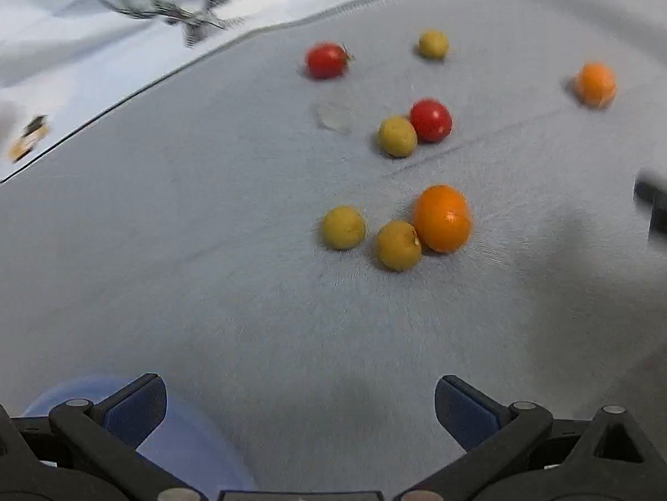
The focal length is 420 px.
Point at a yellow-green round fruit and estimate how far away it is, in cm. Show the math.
Location: (341, 226)
Endpoints: (343, 205), (343, 249)
Apparent size = 249 - 205 = 44 px
Physical size ~ 2.6 cm
Distance from the camera = focal length * physical size / apparent size = 420 * 2.6 / 44 = 24.8 cm
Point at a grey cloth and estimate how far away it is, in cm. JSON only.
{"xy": [162, 244], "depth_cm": 27.9}
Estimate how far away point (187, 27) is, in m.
0.392
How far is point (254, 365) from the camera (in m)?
0.232
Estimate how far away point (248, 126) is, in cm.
30.9
